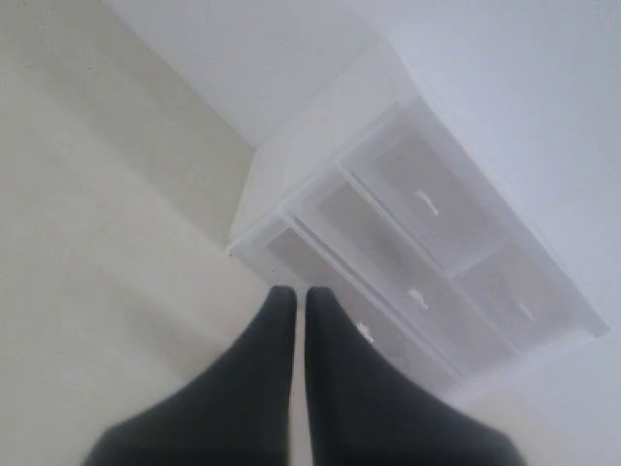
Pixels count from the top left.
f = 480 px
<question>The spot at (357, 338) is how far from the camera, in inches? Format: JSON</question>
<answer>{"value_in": 3.5}</answer>
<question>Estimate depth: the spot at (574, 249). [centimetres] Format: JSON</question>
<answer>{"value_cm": 46.4}</answer>
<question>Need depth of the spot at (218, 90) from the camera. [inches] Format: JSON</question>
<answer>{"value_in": 14.6}</answer>
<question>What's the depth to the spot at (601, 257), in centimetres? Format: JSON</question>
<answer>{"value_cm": 47.0}</answer>
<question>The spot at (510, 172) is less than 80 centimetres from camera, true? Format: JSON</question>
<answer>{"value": true}</answer>
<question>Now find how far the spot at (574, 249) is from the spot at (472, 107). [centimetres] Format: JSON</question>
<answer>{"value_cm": 19.0}</answer>
